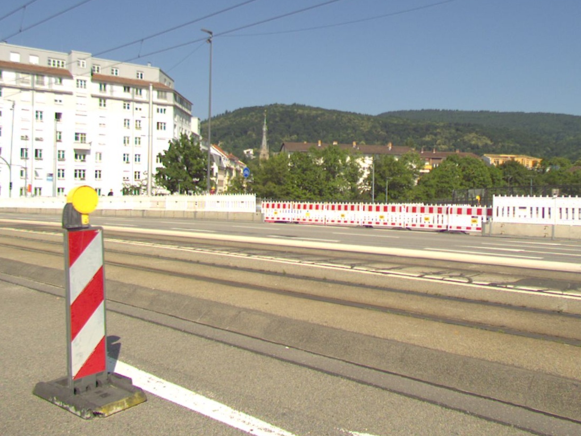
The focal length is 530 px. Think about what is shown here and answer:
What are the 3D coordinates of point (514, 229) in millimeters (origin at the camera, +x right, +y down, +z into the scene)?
(7916, 390, 18437)

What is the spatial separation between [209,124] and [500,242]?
23.8 metres

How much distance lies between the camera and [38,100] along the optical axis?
265 ft

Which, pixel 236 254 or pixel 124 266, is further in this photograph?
pixel 236 254

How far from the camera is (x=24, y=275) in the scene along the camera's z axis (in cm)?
899

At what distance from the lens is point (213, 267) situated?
9154 millimetres

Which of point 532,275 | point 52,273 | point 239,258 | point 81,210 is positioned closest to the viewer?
point 532,275

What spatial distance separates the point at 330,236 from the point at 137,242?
7.25 m

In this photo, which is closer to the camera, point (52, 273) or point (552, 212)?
point (52, 273)

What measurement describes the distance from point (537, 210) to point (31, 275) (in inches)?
622

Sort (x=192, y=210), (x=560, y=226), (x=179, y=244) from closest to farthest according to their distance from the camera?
(x=179, y=244) → (x=560, y=226) → (x=192, y=210)

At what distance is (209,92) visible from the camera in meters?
35.9

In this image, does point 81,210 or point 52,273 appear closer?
point 52,273

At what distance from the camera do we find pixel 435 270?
27.4 feet

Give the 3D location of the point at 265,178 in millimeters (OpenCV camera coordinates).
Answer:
(-3724, -5862, 79759)

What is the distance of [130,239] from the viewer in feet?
49.9

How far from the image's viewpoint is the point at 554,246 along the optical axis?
593 inches

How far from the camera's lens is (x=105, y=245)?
12.8m

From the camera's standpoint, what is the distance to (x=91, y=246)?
12.8 metres

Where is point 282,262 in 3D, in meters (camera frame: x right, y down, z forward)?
(-0.13, 0.75, 9.39)

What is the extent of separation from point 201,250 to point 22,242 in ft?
17.8

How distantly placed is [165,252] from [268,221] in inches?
654

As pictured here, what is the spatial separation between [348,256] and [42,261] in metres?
5.70
